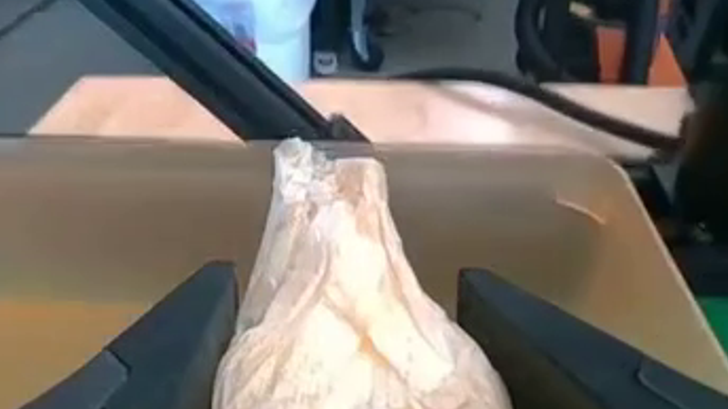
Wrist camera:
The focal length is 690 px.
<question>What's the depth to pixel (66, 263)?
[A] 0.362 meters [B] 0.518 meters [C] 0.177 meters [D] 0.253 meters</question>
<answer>D</answer>
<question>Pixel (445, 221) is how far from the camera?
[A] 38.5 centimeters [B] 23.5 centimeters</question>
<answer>B</answer>
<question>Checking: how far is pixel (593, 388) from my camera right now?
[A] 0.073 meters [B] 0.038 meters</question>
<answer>A</answer>
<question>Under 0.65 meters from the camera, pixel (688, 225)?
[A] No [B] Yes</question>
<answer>B</answer>
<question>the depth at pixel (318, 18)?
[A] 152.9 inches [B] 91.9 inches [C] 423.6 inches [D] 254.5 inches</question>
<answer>B</answer>
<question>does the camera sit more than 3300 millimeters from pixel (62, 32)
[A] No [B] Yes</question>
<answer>A</answer>
